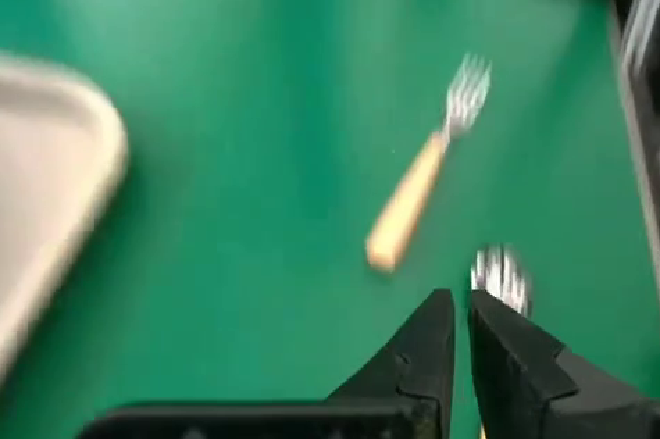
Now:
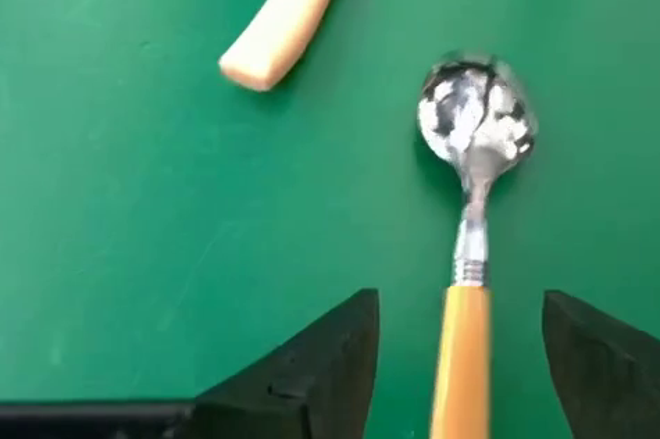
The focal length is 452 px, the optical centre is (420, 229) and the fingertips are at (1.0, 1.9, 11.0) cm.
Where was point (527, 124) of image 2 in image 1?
[525, 282]
